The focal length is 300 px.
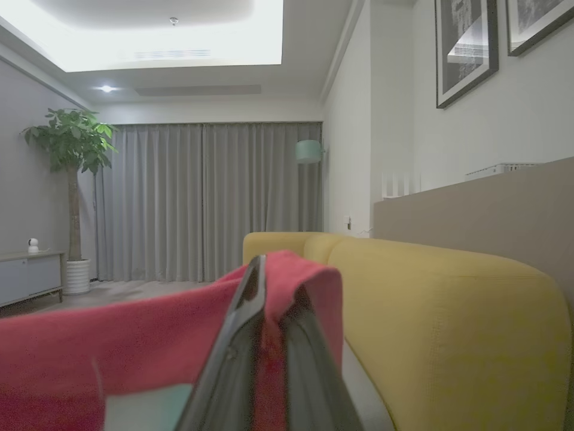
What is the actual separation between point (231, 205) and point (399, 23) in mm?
2613

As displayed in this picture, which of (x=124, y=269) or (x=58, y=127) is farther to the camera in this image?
(x=124, y=269)

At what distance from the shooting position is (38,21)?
2604mm

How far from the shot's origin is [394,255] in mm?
858

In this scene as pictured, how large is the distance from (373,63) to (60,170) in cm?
330.3

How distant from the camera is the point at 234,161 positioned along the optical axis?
3.918 meters

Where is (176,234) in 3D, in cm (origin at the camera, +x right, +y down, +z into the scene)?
(-147.7, 25.0, 382.1)

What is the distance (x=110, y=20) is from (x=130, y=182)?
1.836 metres

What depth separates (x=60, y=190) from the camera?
313.9cm

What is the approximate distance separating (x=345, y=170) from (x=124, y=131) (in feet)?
9.972

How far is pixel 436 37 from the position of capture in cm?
165.1

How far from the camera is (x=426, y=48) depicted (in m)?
1.843

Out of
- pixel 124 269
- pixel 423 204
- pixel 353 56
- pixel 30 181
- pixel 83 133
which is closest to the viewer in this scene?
pixel 423 204

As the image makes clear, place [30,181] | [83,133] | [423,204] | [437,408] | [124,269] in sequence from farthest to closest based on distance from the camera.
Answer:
[124,269] → [83,133] → [30,181] → [423,204] → [437,408]

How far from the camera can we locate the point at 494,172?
937 mm

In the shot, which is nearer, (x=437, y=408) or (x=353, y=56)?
(x=437, y=408)

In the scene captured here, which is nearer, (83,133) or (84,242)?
(83,133)

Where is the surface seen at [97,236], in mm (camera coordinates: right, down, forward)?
(-2537, 280, 3759)

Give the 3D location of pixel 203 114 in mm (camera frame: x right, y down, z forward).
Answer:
(-1089, -1314, 3873)

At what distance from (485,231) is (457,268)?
346 mm

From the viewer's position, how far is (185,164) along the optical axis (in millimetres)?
3888

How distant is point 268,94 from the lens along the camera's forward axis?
151.03 inches

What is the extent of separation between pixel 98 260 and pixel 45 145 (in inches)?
62.49
